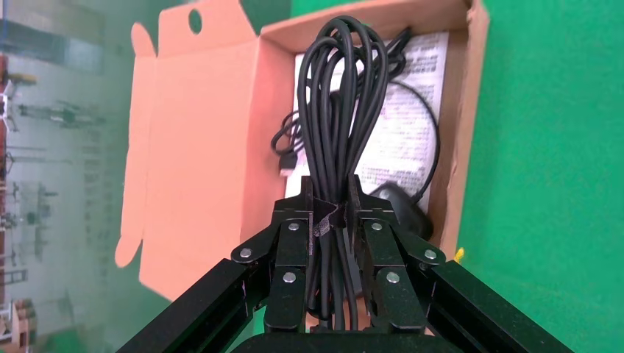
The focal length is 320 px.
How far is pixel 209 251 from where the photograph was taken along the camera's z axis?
324 mm

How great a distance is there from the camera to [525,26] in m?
0.193

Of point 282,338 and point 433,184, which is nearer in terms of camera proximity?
point 282,338

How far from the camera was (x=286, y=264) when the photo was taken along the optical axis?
102 millimetres

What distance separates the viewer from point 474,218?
21.1 cm

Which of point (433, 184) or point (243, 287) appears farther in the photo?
point (433, 184)

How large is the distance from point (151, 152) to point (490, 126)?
0.368m

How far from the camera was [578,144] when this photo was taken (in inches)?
6.99

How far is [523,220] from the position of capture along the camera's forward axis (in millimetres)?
194

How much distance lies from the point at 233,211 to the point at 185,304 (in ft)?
0.726

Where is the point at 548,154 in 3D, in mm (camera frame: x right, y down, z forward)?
(138, -15, 186)

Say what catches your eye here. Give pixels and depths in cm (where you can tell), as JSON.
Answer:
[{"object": "mouse", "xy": [400, 206]}, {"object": "data cable", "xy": [346, 110]}, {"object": "white sheet", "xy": [405, 110], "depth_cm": 23.8}]

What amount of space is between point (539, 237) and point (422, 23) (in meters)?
0.159

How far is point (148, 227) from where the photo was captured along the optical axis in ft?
1.312

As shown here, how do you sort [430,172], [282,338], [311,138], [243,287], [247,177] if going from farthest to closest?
[247,177] → [430,172] → [311,138] → [243,287] → [282,338]

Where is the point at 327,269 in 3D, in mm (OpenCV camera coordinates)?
(7, 43, 154)

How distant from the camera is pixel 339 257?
157 mm

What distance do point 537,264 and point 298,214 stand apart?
156mm
